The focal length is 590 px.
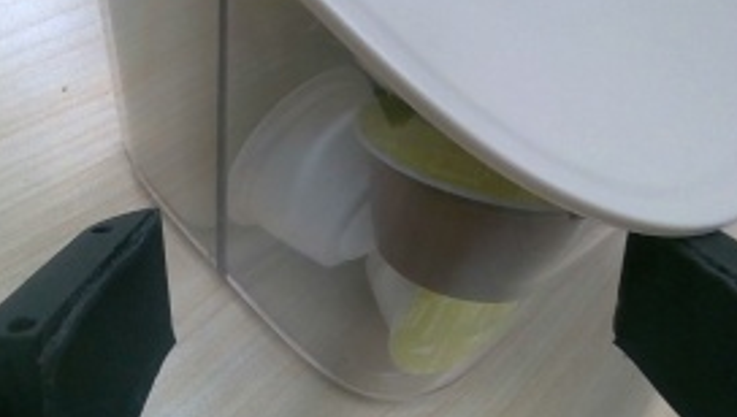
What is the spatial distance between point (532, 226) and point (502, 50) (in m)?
0.03

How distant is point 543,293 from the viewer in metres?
0.21

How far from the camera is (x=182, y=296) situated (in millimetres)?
178

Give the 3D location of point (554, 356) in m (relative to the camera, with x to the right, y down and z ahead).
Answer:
(0.060, 0.048, 0.197)

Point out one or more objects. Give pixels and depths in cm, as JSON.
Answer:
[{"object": "lid", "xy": [597, 28], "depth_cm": 10.5}]

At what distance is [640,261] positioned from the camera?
86 millimetres

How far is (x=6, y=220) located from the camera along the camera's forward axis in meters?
0.18

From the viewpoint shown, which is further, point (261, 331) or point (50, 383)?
point (261, 331)

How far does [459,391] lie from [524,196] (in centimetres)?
10.1

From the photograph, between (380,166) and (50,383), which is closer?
(50,383)

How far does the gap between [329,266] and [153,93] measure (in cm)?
6.5

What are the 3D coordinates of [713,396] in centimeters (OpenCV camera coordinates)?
(4.2, 2.3, 7.4)

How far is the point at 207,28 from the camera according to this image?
11.3 cm

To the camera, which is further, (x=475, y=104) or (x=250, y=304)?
(x=250, y=304)

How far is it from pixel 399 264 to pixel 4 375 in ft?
0.26

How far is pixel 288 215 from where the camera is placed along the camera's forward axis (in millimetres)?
145

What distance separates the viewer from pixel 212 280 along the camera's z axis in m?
0.18

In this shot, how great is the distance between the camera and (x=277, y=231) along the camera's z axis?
0.15 meters
